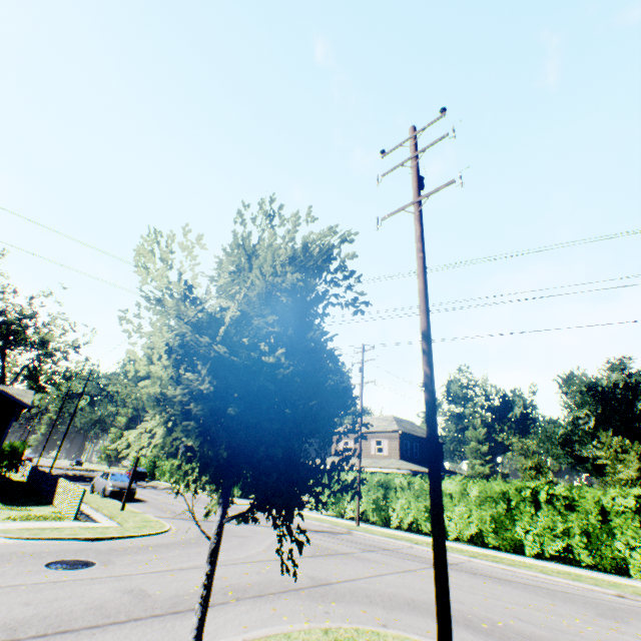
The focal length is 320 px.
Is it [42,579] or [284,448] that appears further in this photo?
[42,579]

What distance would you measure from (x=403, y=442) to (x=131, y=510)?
2706 centimetres

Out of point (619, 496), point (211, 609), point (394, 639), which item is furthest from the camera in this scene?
point (619, 496)

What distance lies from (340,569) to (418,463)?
96.6 ft

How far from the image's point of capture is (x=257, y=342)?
4.59m

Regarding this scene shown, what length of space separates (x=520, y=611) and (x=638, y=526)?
919cm

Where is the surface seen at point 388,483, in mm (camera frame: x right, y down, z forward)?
(4423, 10648, 20969)

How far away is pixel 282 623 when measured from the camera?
20.2 ft

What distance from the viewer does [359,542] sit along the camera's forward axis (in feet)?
49.3

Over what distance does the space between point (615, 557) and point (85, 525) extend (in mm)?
21244

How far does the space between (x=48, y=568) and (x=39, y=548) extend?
7.39 feet

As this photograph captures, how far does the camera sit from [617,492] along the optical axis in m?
13.4

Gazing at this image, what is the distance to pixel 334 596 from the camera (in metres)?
7.80

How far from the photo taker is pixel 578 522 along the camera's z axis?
45.8ft

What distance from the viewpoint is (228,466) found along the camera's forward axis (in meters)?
4.67

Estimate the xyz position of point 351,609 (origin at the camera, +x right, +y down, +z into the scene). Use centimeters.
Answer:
(68, 641, 711)

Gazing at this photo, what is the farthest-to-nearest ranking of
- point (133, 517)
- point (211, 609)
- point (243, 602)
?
point (133, 517) > point (243, 602) > point (211, 609)

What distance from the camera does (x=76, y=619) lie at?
18.5 feet

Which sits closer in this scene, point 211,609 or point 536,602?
point 211,609

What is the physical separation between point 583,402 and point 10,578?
65.3 m

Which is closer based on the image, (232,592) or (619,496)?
(232,592)

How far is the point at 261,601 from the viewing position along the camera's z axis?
7.09 m

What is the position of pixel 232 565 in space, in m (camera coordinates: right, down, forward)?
(-2.61, 7.28, 9.53)
